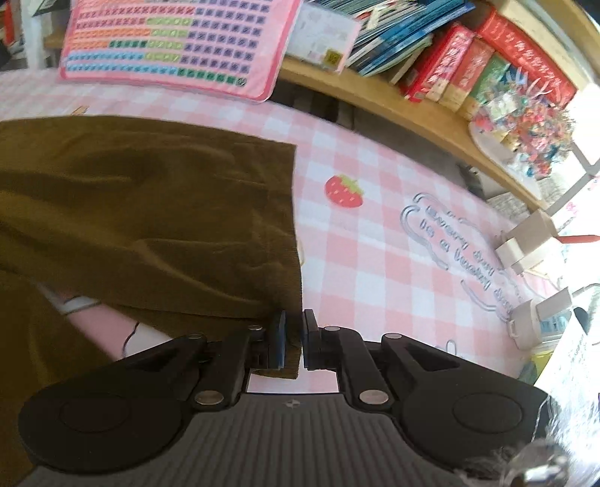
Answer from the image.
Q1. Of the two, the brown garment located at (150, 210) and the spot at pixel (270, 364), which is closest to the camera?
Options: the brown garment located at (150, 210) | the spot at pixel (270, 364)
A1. the spot at pixel (270, 364)

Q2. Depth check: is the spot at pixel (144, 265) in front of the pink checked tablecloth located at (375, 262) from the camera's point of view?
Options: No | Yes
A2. Yes

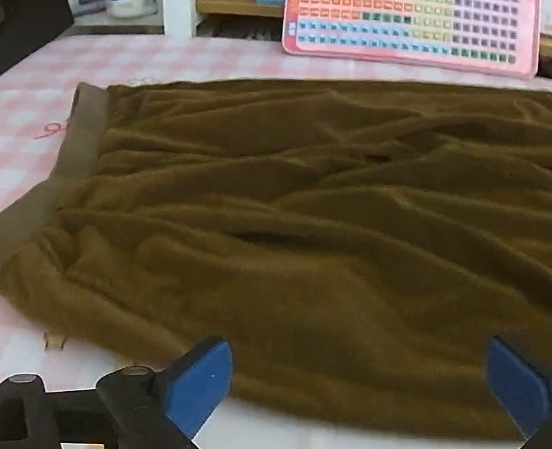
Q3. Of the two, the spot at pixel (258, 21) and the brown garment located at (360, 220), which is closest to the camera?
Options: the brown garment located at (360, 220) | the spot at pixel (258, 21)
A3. the brown garment located at (360, 220)

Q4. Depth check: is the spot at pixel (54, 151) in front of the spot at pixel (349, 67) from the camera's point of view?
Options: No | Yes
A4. Yes

